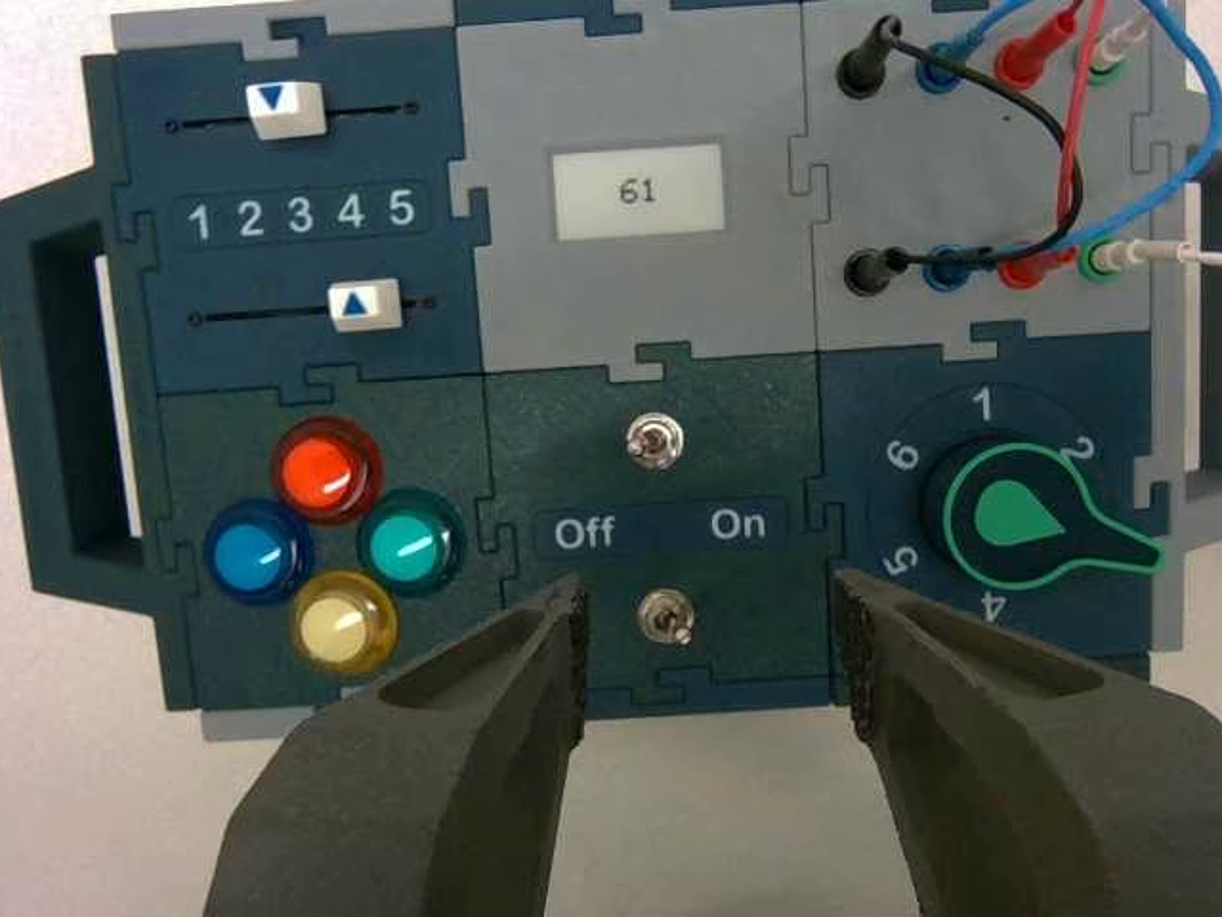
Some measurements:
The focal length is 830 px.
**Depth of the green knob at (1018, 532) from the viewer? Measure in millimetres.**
around 228 millimetres

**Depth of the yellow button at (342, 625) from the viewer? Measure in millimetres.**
around 246 millimetres

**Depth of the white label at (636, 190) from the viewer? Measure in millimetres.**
around 241 millimetres

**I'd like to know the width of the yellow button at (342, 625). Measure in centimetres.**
around 3.0 centimetres

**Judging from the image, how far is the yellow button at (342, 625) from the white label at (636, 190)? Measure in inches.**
around 6.1 inches

